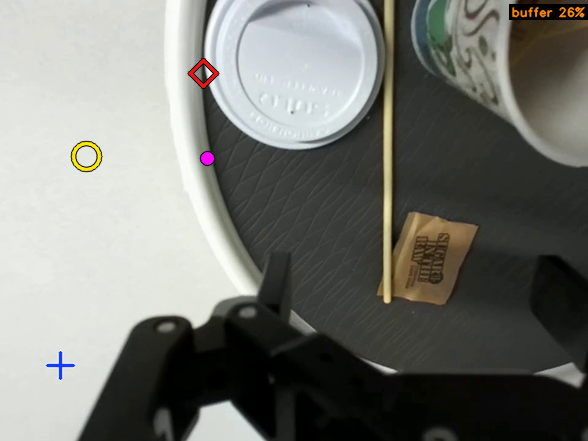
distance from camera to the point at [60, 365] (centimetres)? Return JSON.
{"estimate_cm": 31.3}

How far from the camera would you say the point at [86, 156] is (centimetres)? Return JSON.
{"estimate_cm": 25.9}

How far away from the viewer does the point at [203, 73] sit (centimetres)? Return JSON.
{"estimate_cm": 23.2}

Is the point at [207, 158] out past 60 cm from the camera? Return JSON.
{"estimate": false}

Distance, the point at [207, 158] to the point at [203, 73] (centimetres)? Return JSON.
{"estimate_cm": 4.3}

